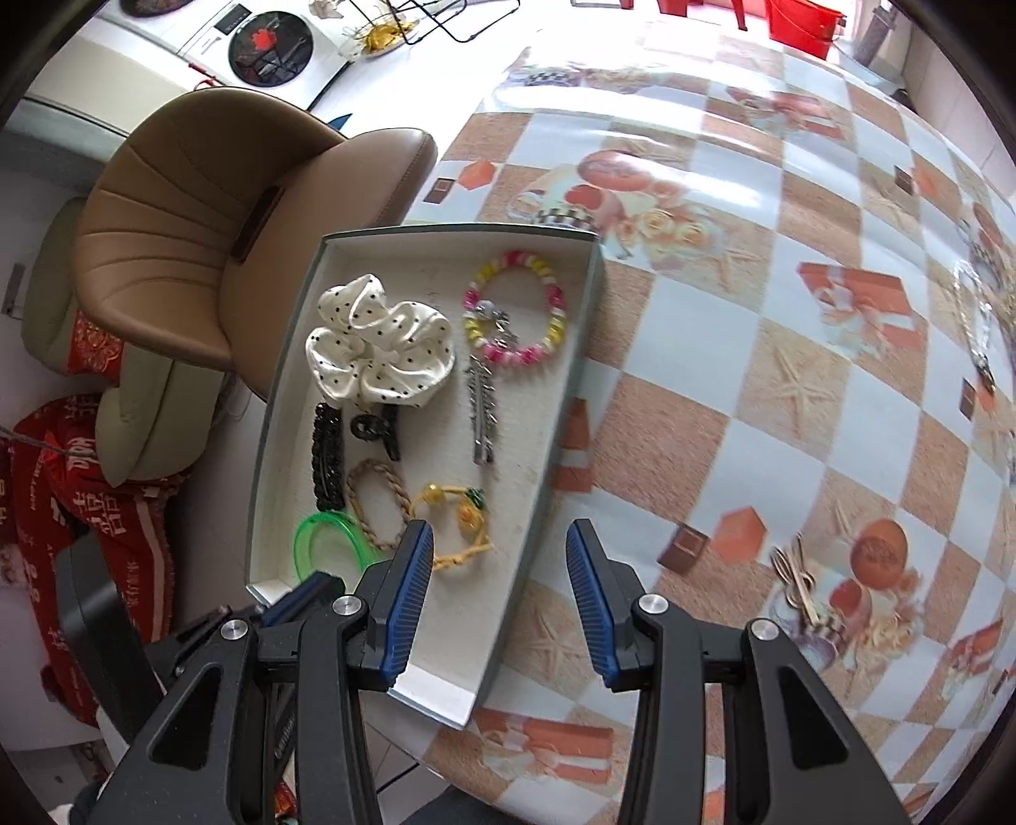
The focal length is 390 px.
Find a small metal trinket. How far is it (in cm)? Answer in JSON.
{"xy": [481, 388], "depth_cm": 21.5}
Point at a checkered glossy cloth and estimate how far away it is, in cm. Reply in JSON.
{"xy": [778, 376], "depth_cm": 16.8}
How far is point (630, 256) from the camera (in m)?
0.202
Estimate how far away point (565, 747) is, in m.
0.185
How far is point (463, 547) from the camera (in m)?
0.219
